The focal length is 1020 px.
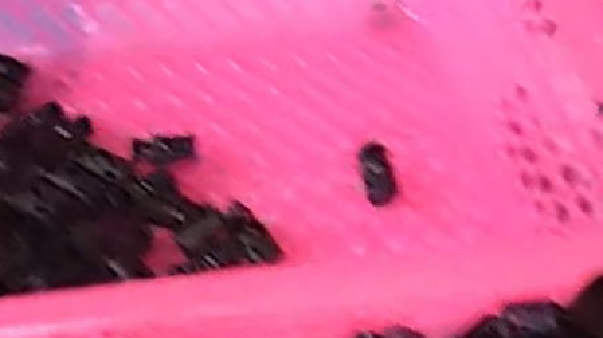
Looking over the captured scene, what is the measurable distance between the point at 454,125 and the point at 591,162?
75mm

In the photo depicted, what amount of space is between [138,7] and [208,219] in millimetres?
120

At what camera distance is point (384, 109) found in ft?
1.439

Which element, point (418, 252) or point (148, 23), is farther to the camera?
point (148, 23)

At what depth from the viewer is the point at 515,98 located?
41.4 cm

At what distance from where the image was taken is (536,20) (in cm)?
41.1

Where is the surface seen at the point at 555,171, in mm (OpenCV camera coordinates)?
(94, 0, 390)

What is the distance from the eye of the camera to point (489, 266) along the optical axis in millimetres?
384

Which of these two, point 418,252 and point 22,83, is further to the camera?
point 22,83

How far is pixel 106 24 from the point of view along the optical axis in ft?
1.446

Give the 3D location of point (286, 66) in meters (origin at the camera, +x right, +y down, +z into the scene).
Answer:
(-0.007, -0.045, 0.448)

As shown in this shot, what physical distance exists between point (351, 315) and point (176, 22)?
0.524 feet

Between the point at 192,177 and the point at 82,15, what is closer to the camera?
the point at 192,177

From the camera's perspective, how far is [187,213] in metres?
0.371

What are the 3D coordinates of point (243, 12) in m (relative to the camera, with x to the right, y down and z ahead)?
(-0.026, -0.070, 0.453)

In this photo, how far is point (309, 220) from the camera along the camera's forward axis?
1.287 feet

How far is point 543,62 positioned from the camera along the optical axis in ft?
1.325

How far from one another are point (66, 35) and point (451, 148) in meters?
0.173

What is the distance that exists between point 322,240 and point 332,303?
30mm

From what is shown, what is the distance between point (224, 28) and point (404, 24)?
83 millimetres

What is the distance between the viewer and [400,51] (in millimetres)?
469
